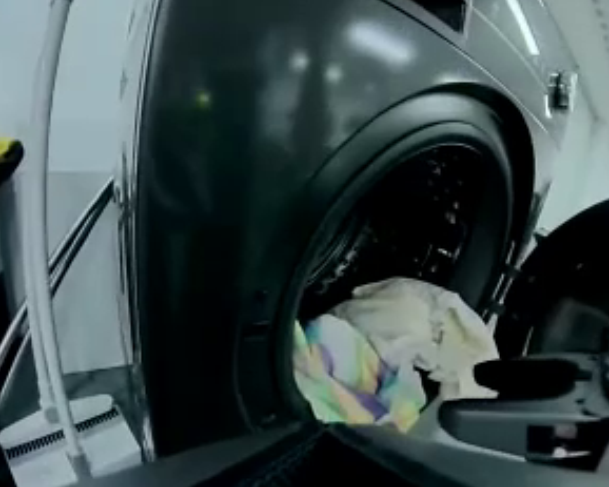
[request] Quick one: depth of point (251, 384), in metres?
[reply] Roughly 0.245 m.
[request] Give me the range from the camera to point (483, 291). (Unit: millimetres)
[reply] I'd estimate 464 mm.
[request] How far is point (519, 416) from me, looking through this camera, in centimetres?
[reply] 15.5 cm from the camera.
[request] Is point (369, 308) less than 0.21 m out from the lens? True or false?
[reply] false
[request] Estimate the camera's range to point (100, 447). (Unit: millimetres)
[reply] Approximately 440 mm.
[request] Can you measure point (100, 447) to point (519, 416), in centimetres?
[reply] About 62.1 cm.
